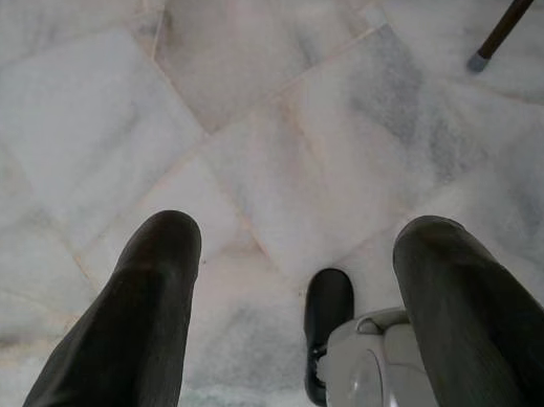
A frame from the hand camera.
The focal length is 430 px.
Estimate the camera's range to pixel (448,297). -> Along the camera's viewing axis, pixel (448,297) is 7.7 centimeters out.
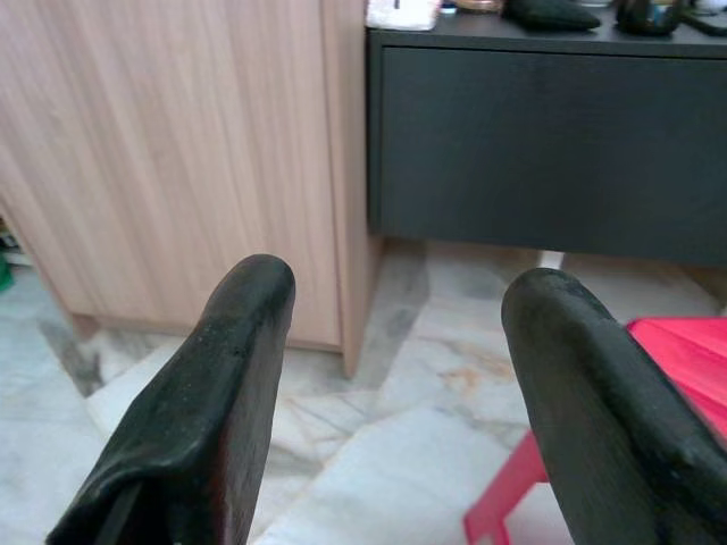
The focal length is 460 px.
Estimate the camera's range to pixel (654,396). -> Along the camera's viewing axis, pixel (654,396) is 6.1 centimeters out.
